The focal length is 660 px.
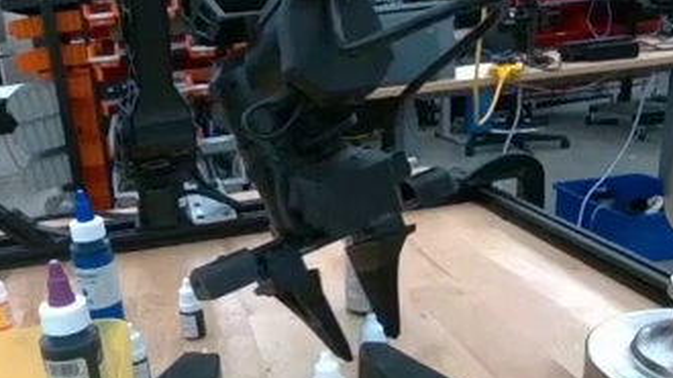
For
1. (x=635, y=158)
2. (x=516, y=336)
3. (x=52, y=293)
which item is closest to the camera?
(x=52, y=293)

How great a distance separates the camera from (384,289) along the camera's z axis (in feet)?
1.429

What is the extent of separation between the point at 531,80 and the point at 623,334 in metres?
2.273

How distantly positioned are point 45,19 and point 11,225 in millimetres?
1962

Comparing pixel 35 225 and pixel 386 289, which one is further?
pixel 35 225

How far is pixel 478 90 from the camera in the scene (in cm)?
264.0

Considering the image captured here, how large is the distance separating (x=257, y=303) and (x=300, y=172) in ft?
0.704

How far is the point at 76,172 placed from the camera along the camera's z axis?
249.0cm

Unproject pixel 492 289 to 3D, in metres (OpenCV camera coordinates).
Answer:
(0.129, 0.085, 0.574)

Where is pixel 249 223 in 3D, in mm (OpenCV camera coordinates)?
(-102, 40, 758)

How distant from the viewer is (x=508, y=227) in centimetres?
71.8

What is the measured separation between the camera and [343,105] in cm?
36.5

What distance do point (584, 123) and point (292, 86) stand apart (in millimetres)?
4276

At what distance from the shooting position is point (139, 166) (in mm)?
709

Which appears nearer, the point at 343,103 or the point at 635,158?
the point at 343,103

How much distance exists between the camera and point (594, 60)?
9.178 ft

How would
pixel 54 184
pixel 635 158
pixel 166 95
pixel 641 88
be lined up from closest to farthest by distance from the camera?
pixel 166 95, pixel 54 184, pixel 635 158, pixel 641 88

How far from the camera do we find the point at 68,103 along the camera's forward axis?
2426 mm

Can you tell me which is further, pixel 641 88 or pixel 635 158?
pixel 641 88

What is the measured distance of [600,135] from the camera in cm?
412.3

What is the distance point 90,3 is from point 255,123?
7.324 feet

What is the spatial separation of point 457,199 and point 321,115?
46.1cm

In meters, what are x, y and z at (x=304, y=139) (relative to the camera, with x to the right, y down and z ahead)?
(-0.020, -0.029, 0.397)
